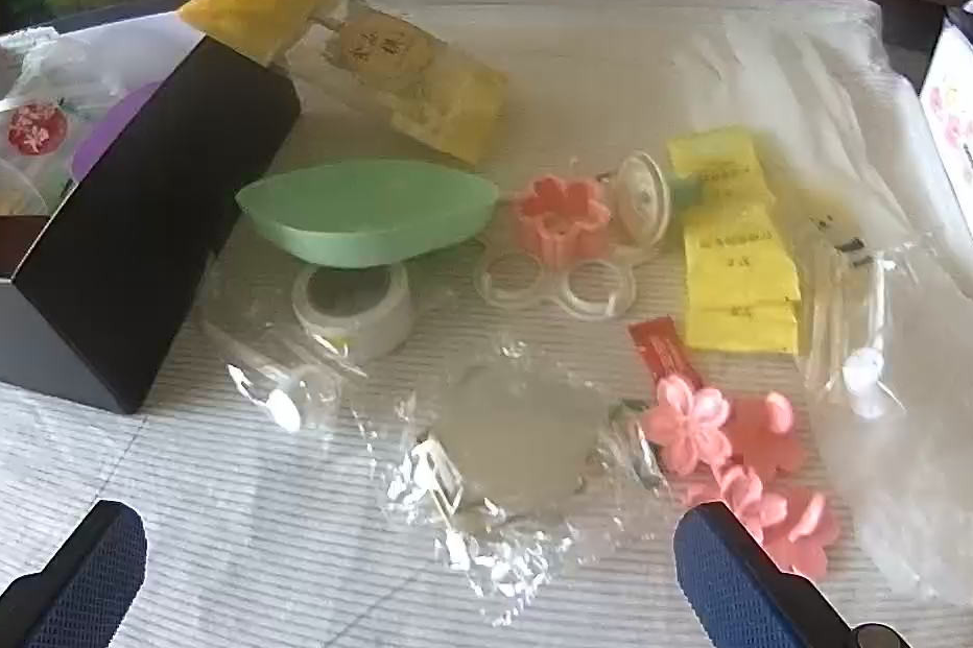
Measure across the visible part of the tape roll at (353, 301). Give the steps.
True size ≈ 5.8 cm
Opposite edges: (296, 316), (414, 313)
Apparent size = √((414 - 296)² + (316 - 313)²) = 118 px
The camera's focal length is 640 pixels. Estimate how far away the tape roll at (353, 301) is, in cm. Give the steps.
Distance from the camera = focal length × true size / apparent size = 640 × 5.8 / 118 = 31.5 cm
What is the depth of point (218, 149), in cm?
37.1
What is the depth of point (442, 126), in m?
0.381
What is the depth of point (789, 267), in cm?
27.9
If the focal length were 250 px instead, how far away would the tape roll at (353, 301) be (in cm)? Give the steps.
Distance from the camera = focal length × true size / apparent size = 250 × 5.8 / 118 = 12.3 cm
